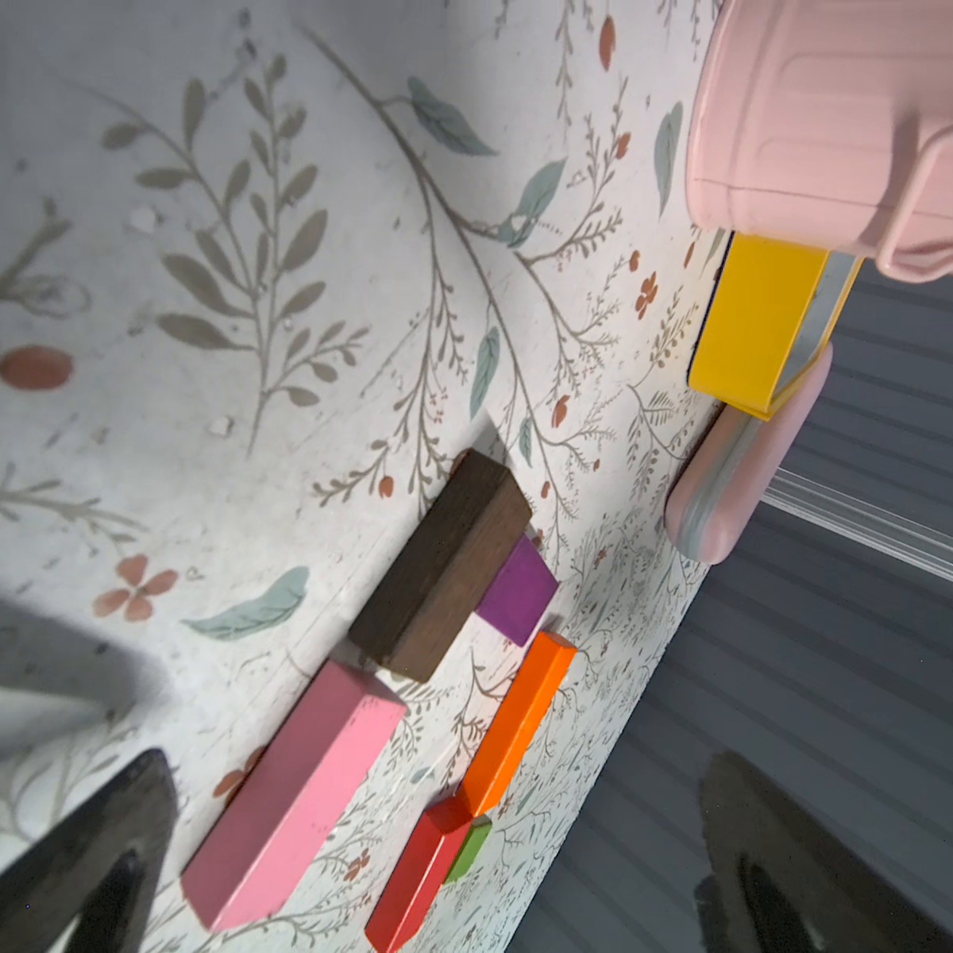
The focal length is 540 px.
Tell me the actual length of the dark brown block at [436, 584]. Best guess, 5.8 cm.
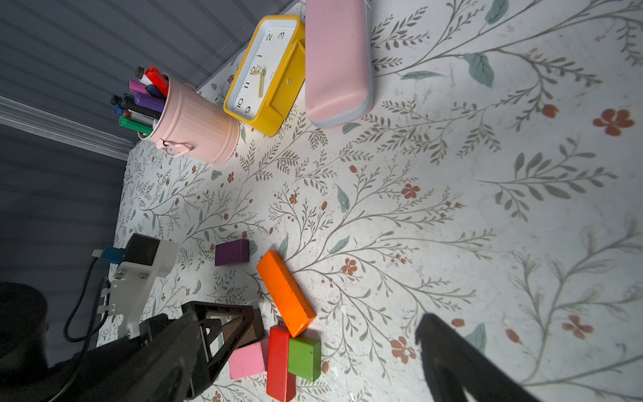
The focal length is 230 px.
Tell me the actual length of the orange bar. Best guess, 9.0 cm.
